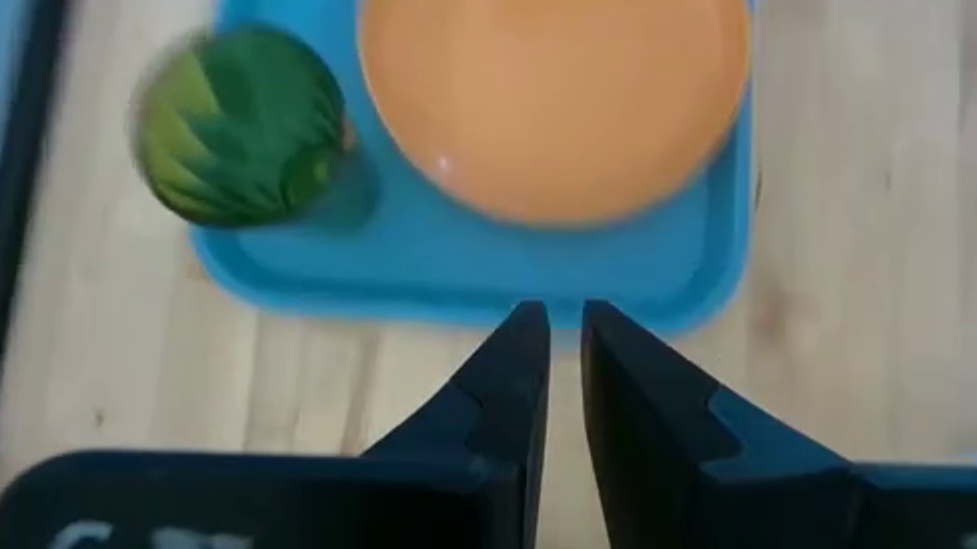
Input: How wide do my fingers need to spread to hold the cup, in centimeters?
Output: 9.0 cm
